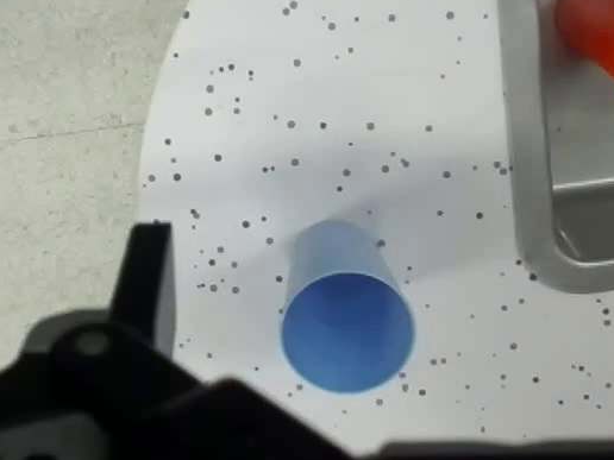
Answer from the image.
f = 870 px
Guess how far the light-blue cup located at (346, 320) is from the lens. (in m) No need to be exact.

The camera is 0.30 m from the light-blue cup located at (346, 320).

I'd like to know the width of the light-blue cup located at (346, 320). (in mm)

Something like 43 mm.

